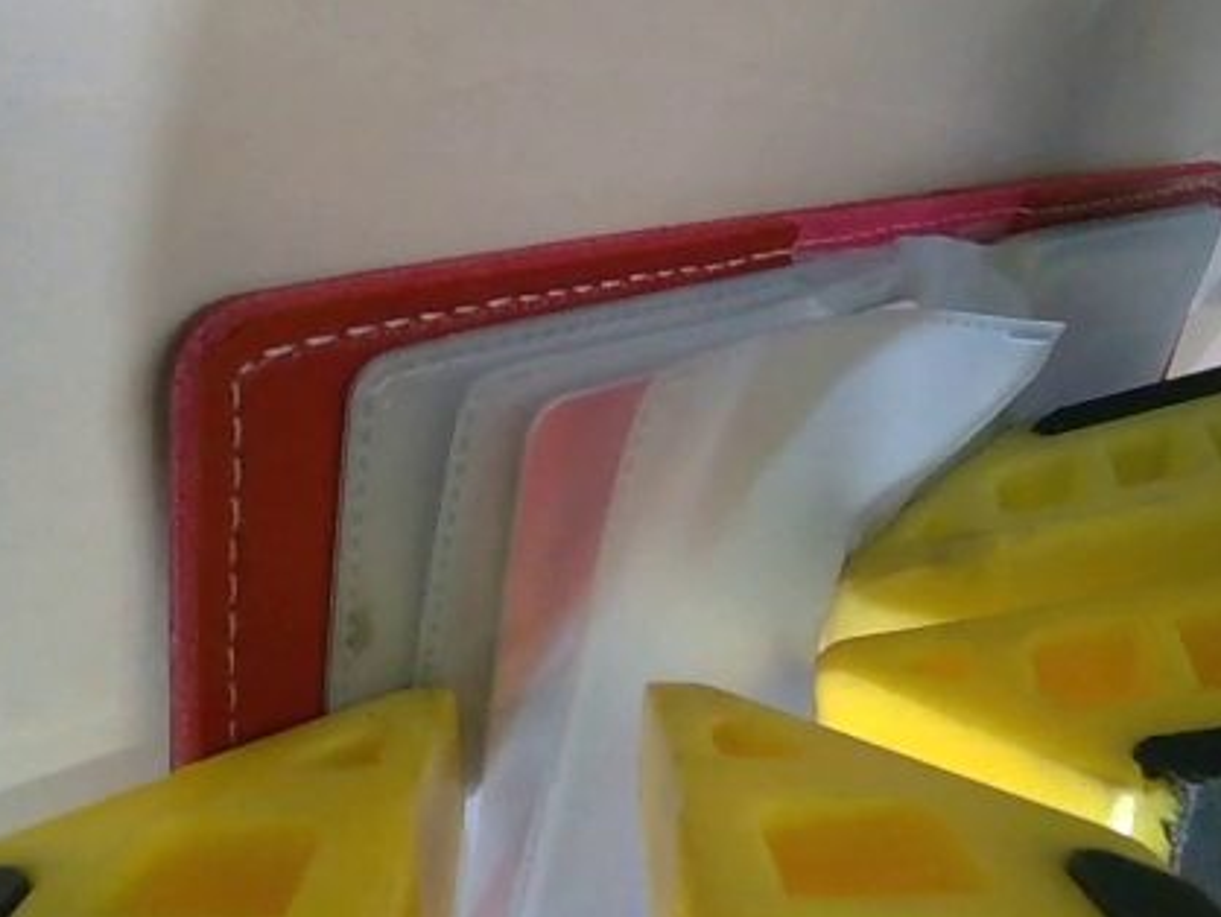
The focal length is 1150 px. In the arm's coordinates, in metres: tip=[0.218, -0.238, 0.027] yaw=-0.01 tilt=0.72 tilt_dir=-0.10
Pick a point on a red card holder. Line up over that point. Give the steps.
Red card holder: at (220, 489)
Spot straight below the gripper: (501, 700)
Gap right in the image ≈ -0.019 m
Gap up in the image ≈ 0.031 m
Image right, in the arm's axes = (cos(yaw), sin(yaw)) = (cos(-0.01), sin(-0.01)) = (1.000, -0.010)
Image up, in the arm's axes = (-sin(yaw), cos(yaw)) = (0.010, 1.000)
Move = gap right · image right + gap up · image up = -0.019 · (1.000, -0.010) + 0.031 · (0.010, 1.000) = (-0.019, 0.031) m
New position = tip + move = (0.218, -0.238) + (-0.019, 0.031) = (0.199, -0.207) m
Length of the move = √((-0.019)² + 0.031²) = 0.036 m
Lined up before the move (within 0.02 m)? 0.036 ≥ 0.02, so no
